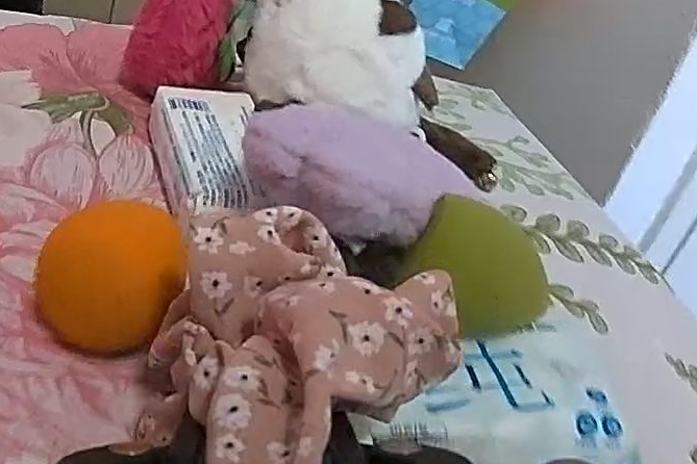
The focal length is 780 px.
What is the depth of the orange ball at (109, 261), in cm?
21.4
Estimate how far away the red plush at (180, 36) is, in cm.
33.1
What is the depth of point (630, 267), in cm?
34.2
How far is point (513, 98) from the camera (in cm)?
81.8
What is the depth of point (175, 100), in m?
0.296
